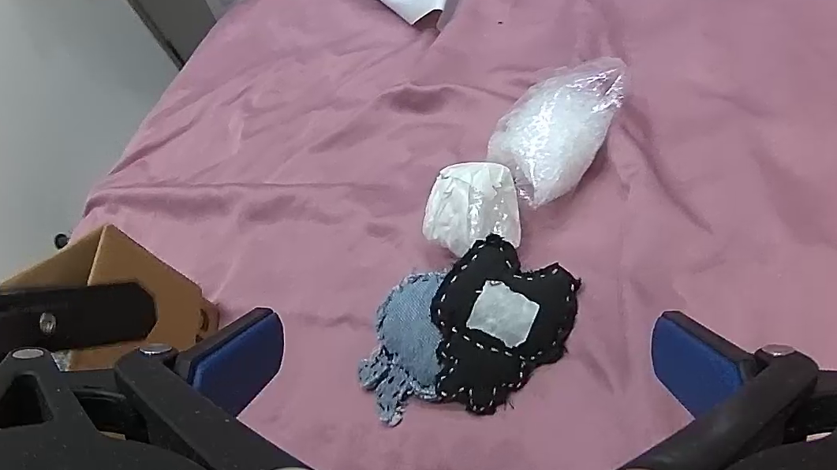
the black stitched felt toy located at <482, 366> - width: 5.8 centimeters
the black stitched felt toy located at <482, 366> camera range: 23.3 centimeters
